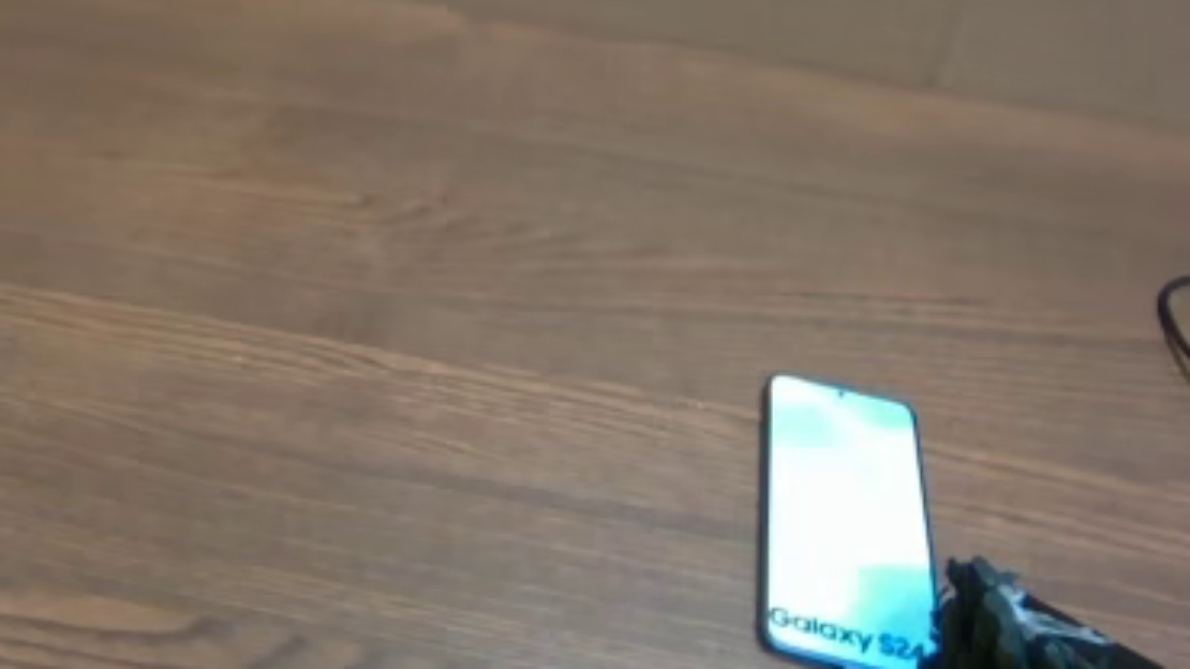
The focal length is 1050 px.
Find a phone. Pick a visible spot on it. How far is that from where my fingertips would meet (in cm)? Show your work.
Where the fingertips would meet: at (438, 625), depth ≈ 9.5 cm
Phone: at (844, 467), depth ≈ 50.0 cm
Ahead = object depth − fingertip depth = 50.0 − 9.5 = 40.5 cm
Right of the fingertips ≈ 19.0 cm
Down from the fingertips ≈ 6.8 cm
Straight-line distance = √(ahead² + right² + down²) = √(40.5² + 19.0² + 6.8²) = 45.2 cm
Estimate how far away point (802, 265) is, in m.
0.626
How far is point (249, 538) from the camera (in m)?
0.446
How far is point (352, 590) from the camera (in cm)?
43.3
